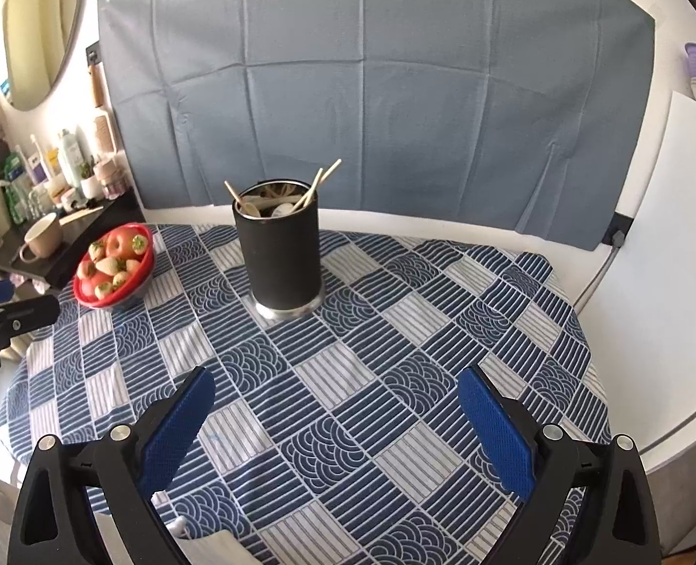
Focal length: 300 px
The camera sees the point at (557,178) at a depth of 47.0 cm.
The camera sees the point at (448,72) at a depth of 38.7 cm.
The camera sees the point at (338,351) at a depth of 38.5 cm.
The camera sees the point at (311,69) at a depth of 41.3 cm.
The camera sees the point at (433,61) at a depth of 37.8 cm.
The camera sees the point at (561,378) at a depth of 34.5 cm.
